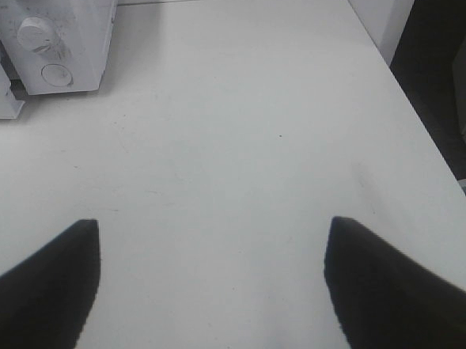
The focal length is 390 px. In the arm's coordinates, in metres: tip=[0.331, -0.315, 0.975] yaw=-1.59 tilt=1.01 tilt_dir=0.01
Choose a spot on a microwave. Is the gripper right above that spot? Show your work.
Microwave: pixel (55, 24)
Spot straight below the gripper: below the image
Gap right in the image ≈ -0.176 m
Gap up in the image ≈ 0.332 m
Image right, in the arm's axes = (cos(yaw), sin(yaw)) = (cos(-1.59), sin(-1.59)) = (-0.019, -1.000)
Image up, in the arm's axes = (-sin(yaw), cos(yaw)) = (1.000, -0.019)
Move = gap right × image right + gap up × image up = -0.176 × (-0.019, -1.000) + 0.332 × (1.000, -0.019) = (0.335, 0.170) m
New position = tip + move = (0.331, -0.315) + (0.335, 0.170) = (0.666, -0.145) m
Distance to move = √(0.335² + 0.170²) = 0.376 m
Lined up (within 0.02 m)? 0.376 ≥ 0.02, so no
